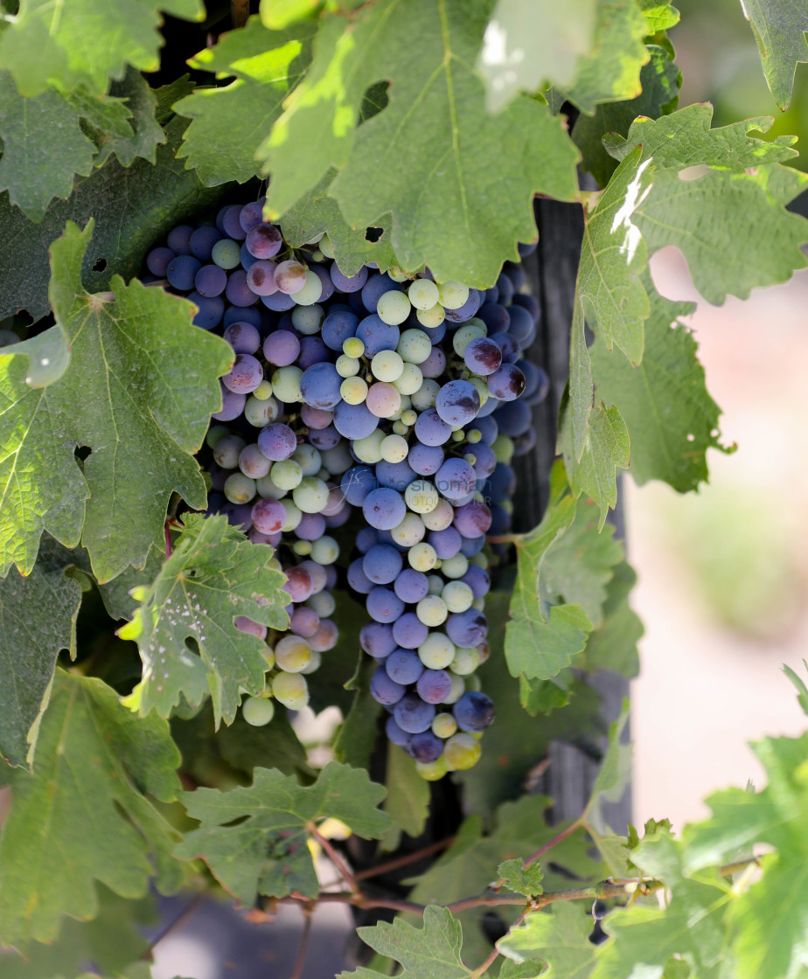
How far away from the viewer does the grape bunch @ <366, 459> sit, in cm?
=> It's roughly 48.9 cm from the lens.
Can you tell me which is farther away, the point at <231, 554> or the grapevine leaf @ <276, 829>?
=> The grapevine leaf @ <276, 829> is further away.
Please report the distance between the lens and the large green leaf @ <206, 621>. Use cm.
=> Maybe 45.9 cm.
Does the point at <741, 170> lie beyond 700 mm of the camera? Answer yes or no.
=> No.
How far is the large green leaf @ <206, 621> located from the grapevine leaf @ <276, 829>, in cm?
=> They're about 13.6 cm apart.
